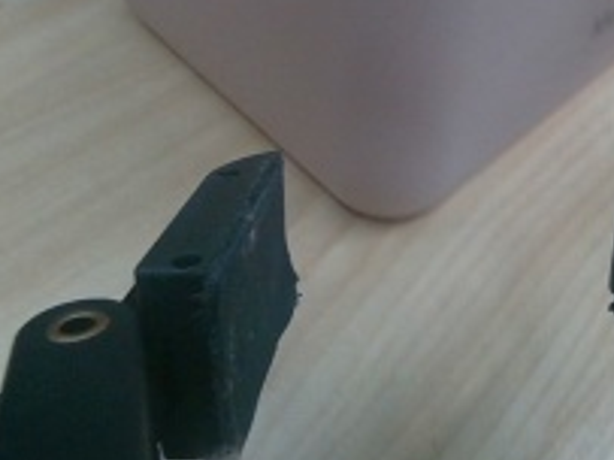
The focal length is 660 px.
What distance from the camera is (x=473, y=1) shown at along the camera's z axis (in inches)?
4.83

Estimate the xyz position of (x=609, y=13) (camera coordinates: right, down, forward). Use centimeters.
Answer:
(8.7, -6.2, 17.5)

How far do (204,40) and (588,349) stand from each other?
13.7cm

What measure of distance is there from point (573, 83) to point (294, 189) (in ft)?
0.302

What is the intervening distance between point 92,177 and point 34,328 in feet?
0.441

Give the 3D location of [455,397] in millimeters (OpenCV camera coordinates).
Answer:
(36, 40, 156)

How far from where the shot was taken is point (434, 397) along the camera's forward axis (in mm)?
157

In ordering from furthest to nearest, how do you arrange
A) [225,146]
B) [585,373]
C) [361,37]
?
[225,146], [585,373], [361,37]

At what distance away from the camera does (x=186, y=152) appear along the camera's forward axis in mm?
203

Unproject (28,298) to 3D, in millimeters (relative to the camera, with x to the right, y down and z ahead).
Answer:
(-70, 17, 181)

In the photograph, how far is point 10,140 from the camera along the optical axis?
211mm

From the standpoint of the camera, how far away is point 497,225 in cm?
18.1

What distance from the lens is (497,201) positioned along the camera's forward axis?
185mm

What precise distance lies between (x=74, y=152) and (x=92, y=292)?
5.0 cm

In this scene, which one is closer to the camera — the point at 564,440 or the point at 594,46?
the point at 564,440

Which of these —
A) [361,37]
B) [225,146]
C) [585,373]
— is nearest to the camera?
[361,37]

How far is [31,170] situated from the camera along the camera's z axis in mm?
204

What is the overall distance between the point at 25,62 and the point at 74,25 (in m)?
0.022

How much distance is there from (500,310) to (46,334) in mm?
123

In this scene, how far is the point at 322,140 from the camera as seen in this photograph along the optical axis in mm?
172

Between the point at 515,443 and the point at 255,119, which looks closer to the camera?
the point at 515,443

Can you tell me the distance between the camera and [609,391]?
0.504ft

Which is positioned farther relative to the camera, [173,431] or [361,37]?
[361,37]
